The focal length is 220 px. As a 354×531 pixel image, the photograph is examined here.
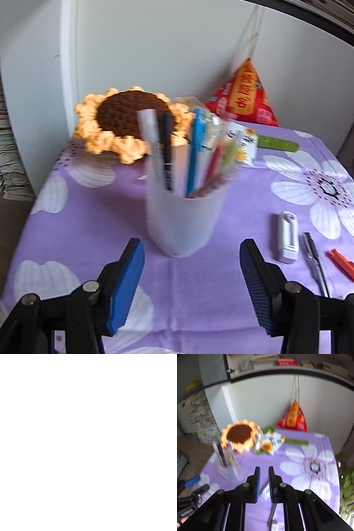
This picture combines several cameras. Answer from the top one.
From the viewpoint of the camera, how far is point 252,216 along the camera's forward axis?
0.281 metres

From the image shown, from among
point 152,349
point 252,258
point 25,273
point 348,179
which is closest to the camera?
point 252,258

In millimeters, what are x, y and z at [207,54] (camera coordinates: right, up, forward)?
(83, 353, 567)

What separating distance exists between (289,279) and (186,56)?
1.947 ft

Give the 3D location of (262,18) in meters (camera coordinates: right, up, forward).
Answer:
(0.232, 0.460, 0.486)

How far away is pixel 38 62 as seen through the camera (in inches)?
18.84

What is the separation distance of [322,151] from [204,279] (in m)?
0.438

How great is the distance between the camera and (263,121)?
0.520 m

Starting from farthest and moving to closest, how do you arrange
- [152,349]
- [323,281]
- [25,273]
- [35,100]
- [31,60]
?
[35,100] > [31,60] > [323,281] > [25,273] > [152,349]

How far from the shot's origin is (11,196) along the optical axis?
86.8cm

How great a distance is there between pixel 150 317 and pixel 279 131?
470 mm

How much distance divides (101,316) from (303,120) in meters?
0.858

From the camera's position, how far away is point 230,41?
541 mm

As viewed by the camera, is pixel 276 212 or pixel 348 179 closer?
pixel 276 212

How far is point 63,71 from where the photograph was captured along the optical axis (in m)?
0.519

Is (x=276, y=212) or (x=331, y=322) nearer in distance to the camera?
(x=331, y=322)

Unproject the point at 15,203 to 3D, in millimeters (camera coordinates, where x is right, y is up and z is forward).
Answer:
(-775, -114, 856)

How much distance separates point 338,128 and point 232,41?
576 millimetres

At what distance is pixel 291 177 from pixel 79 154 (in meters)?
0.363

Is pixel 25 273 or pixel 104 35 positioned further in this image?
pixel 104 35

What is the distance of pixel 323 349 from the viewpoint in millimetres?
140

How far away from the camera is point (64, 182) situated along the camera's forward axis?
0.291 metres

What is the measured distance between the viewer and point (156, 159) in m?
0.196
